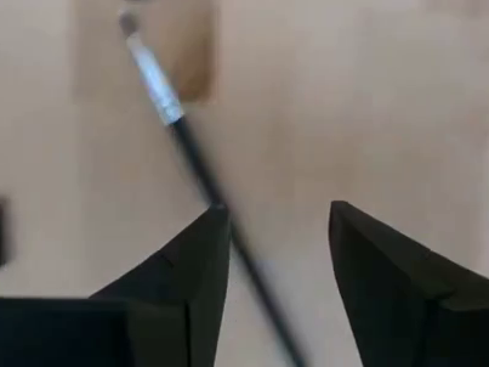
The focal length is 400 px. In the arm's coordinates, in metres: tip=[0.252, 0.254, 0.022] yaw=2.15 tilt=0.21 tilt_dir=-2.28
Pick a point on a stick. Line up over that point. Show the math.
Stick: at (194, 167)
Spot straight below the gripper: (273, 190)
Gap right in the image ≈ -0.026 m
Gap up in the image ≈ 0.009 m
Image right, in the arm's axes = (cos(yaw), sin(yaw)) = (cos(2.15), sin(2.15)) = (-0.547, 0.837)
Image up, in the arm's axes = (-sin(yaw), cos(yaw)) = (-0.837, -0.547)
Move = gap right * image right + gap up * image up = -0.026 * (-0.547, 0.837) + 0.009 * (-0.837, -0.547) = (0.007, -0.027) m
Target = tip + move = (0.252, 0.254) + (0.007, -0.027) = (0.259, 0.227) m
Distance to move = sqrt(0.007^2 + (-0.027)^2) = 0.028 m
Lined up before the move (within 0.02 m)? 0.028 >= 0.02, so no
